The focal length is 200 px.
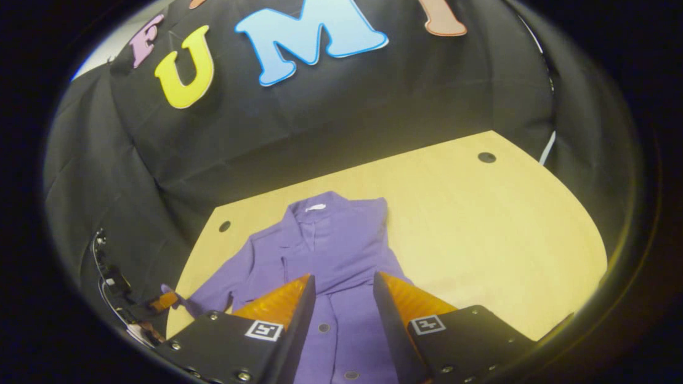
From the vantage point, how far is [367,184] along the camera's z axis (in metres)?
0.535

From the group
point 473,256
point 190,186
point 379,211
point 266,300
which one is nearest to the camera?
point 266,300

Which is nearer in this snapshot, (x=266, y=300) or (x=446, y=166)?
(x=266, y=300)

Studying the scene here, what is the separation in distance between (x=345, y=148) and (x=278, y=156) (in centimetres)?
21.9

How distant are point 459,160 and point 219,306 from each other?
735 millimetres

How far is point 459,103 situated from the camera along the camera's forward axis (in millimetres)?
475

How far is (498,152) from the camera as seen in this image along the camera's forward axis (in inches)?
17.51

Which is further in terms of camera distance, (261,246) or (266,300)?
(261,246)

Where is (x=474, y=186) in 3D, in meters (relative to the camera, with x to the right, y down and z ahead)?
(0.314, -0.012, 0.391)

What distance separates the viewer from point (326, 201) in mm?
500

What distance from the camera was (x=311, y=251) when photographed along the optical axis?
0.391m

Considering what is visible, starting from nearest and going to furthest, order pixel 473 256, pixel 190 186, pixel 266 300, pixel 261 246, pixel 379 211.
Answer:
pixel 266 300
pixel 473 256
pixel 379 211
pixel 261 246
pixel 190 186

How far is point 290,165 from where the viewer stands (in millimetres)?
632

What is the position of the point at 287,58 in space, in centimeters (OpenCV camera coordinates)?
(-13.9, -39.7, 39.2)

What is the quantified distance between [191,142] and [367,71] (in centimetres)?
65.2

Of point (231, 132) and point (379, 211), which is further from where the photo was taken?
point (231, 132)

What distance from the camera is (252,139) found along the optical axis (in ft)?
1.846

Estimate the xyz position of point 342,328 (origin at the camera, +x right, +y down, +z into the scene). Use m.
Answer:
(0.003, 0.240, 0.236)

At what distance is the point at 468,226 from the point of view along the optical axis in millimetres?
322

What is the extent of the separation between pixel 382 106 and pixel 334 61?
0.627 feet

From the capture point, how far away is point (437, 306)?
8.5cm

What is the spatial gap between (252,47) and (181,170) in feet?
2.007

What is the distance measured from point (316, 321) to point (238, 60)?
0.729 metres
